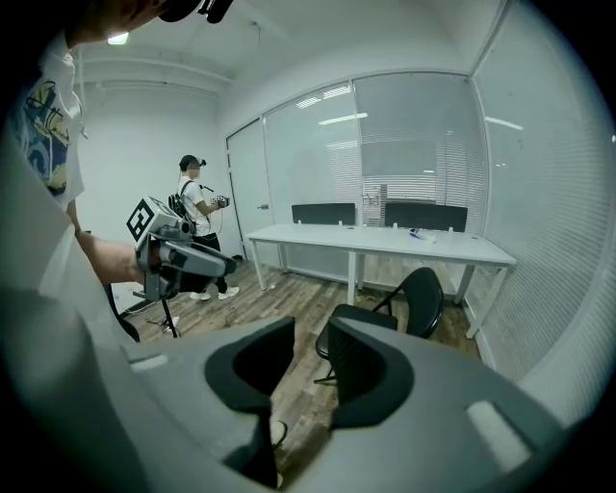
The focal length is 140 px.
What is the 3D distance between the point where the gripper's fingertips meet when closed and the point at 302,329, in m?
1.298

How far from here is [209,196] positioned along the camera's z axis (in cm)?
212.5

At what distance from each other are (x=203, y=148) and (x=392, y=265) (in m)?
3.346

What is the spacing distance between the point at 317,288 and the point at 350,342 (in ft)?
5.787

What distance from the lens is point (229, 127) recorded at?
1.889 metres

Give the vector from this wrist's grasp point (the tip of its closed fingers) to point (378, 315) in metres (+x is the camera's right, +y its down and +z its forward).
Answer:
(0.429, 0.372, 0.685)

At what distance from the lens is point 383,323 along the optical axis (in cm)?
73.3

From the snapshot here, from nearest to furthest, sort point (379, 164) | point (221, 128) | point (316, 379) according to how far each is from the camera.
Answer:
1. point (316, 379)
2. point (379, 164)
3. point (221, 128)

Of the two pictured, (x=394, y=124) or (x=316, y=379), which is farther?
(x=394, y=124)

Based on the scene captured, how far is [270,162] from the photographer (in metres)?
1.771

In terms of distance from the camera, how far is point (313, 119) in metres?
1.336

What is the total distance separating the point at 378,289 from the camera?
161.6 cm

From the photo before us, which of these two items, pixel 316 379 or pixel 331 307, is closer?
pixel 316 379

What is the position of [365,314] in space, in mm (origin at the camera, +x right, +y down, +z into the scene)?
(343, 423, 818)

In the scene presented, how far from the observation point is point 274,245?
2207 millimetres

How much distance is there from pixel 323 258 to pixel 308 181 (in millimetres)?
973

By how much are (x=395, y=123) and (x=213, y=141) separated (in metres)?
2.814

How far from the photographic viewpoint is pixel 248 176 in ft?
6.785

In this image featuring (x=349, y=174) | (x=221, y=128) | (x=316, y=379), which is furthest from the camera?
(x=221, y=128)

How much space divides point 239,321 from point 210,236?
931 millimetres

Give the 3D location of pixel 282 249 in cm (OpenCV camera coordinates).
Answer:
(-40.0, 5.8, 210.9)

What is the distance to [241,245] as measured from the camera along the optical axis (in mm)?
2687

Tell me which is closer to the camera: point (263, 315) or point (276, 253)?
point (263, 315)

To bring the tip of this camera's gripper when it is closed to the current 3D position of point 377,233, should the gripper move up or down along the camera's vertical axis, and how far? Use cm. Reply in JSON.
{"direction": "up", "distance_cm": 16.1}

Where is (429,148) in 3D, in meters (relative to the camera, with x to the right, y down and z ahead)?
(1.078, -0.874, 0.933)

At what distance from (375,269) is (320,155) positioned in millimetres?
1445

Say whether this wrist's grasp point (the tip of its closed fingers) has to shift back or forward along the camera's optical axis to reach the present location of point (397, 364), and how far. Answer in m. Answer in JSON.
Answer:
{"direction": "back", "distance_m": 0.060}
